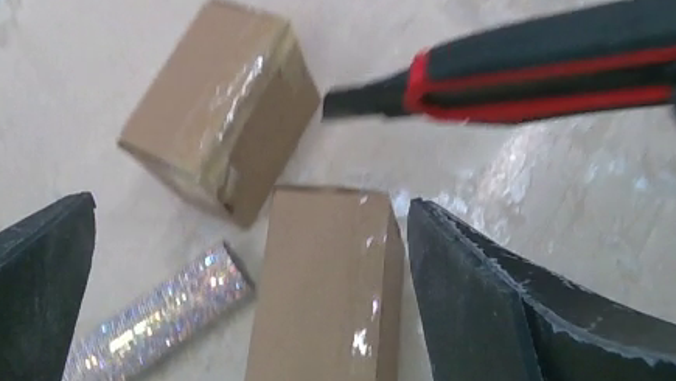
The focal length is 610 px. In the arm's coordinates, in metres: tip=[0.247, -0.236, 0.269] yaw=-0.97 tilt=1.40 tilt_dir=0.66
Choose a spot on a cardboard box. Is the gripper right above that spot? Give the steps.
Cardboard box: pixel (324, 347)
Going straight down, the gripper lands at: (368, 335)
Error right in the picture ≈ -0.020 m
Error up in the picture ≈ -0.004 m
Picture right, in the arm's axes = (cos(yaw), sin(yaw)) = (cos(-0.97), sin(-0.97)) = (0.565, -0.825)
Picture up, in the arm's axes = (-sin(yaw), cos(yaw)) = (0.825, 0.565)
Move = error right × picture right + error up × picture up = -0.020 × (0.565, -0.825) + (-0.004) × (0.825, 0.565) = (-0.015, 0.014) m
Target = tip + move = (0.247, -0.236) + (-0.015, 0.014) = (0.232, -0.222) m
Distance to move = √((-0.015)² + 0.014²) = 0.021 m
Lined up (within 0.02 m)? 0.021 ≥ 0.02, so no
